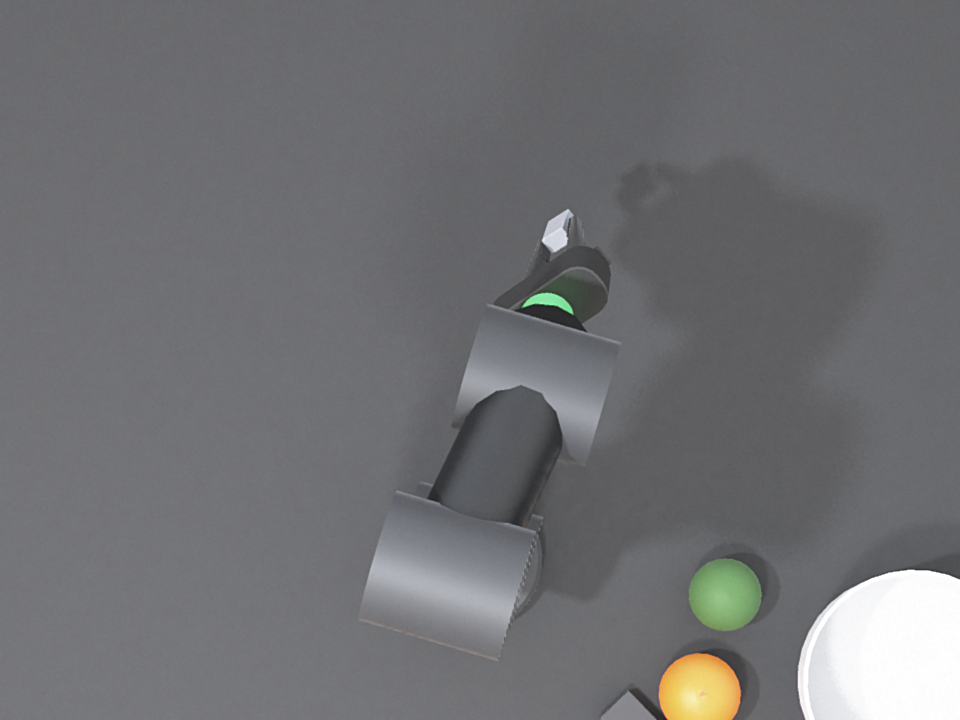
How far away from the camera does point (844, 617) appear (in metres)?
3.313

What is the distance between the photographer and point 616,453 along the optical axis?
3.331m

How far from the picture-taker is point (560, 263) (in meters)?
3.010

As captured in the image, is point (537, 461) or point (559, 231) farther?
point (559, 231)

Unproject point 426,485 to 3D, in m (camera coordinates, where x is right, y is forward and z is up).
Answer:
(-0.047, 3.133, -0.110)

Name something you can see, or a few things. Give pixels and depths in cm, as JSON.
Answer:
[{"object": "ball", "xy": [725, 594], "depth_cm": 325.3}]

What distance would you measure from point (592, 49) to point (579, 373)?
0.599 m

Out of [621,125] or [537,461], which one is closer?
[537,461]

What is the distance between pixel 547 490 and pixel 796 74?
455mm

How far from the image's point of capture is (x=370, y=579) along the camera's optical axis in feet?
8.952

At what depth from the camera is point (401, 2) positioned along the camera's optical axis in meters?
3.364

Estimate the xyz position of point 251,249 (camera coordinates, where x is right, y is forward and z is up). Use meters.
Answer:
(-0.214, 3.350, 0.104)

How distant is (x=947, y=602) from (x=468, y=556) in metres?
0.736

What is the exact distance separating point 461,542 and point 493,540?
0.083 ft

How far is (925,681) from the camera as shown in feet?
10.852

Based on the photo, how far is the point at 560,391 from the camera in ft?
9.316

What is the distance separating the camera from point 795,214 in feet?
10.971

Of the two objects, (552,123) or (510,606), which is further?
(552,123)
